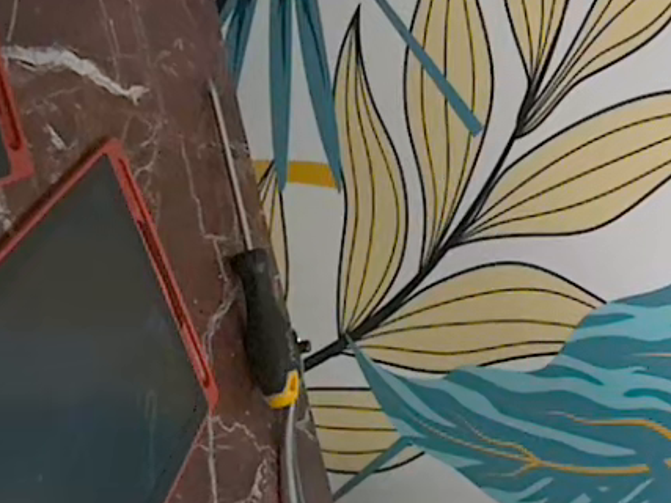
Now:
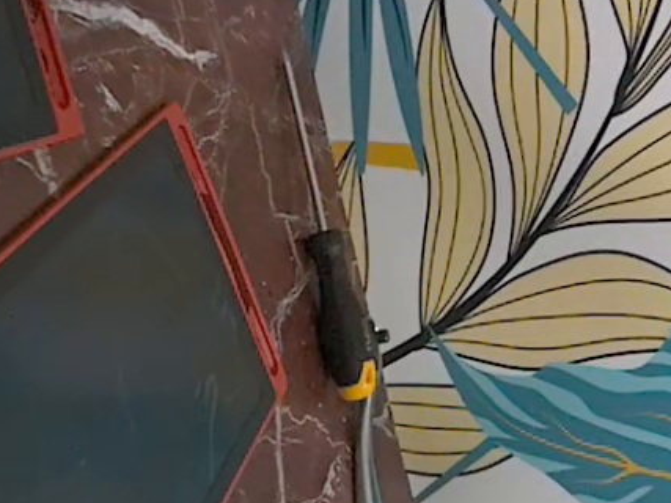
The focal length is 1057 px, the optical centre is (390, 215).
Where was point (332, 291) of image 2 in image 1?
[257, 306]
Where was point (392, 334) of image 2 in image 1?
[312, 342]
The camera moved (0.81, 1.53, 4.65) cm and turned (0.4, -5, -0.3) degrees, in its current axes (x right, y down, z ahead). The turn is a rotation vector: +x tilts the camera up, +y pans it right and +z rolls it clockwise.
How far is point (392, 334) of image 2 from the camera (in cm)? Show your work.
In image 1: (312, 342)
Lens distortion: small, but non-square pixels can throw off triangulation
Depth ≈ 73.9 cm
